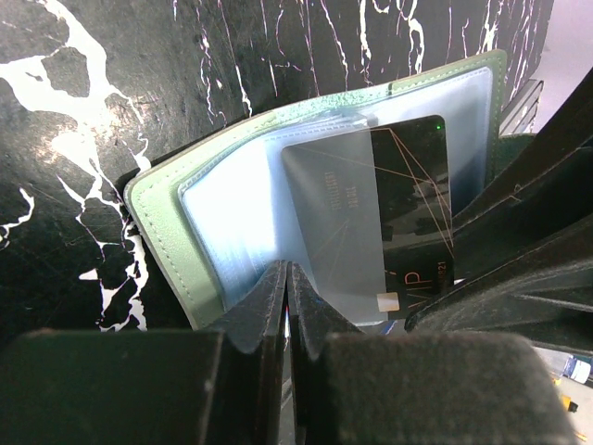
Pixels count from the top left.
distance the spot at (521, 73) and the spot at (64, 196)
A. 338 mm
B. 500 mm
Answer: B
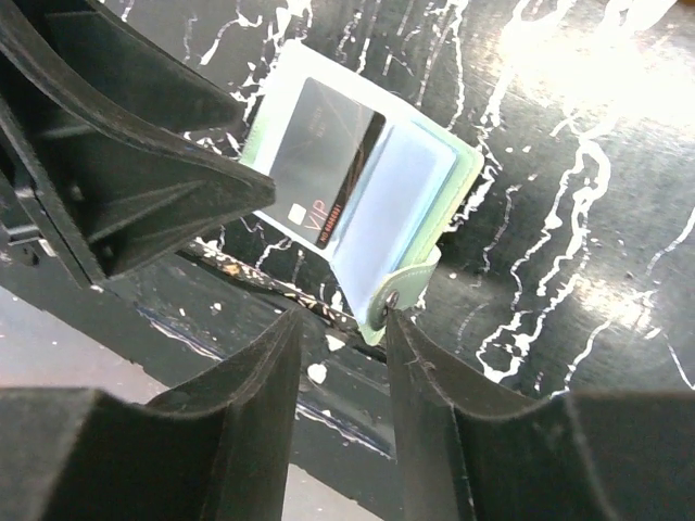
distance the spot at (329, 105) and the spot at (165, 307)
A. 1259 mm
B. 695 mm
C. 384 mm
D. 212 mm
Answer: D
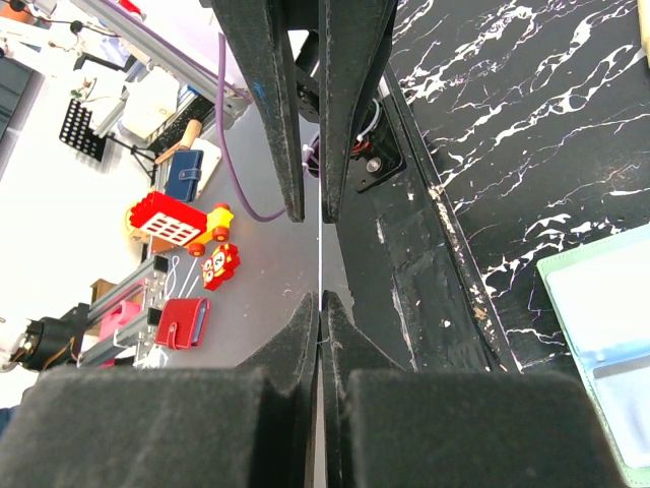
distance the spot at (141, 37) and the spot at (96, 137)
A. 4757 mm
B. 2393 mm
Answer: B
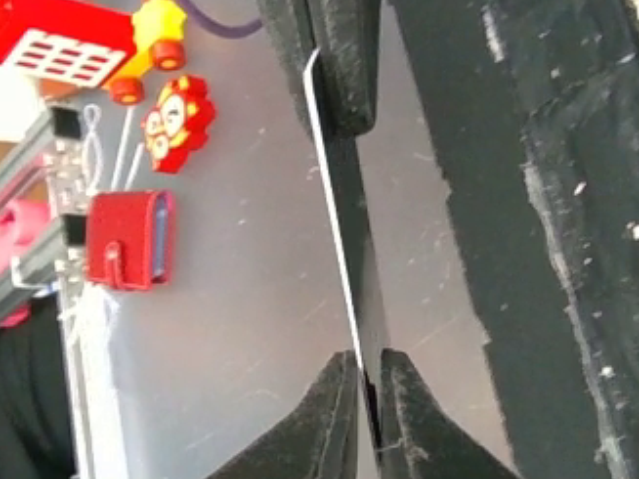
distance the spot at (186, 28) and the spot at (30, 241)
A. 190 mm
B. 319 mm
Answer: B
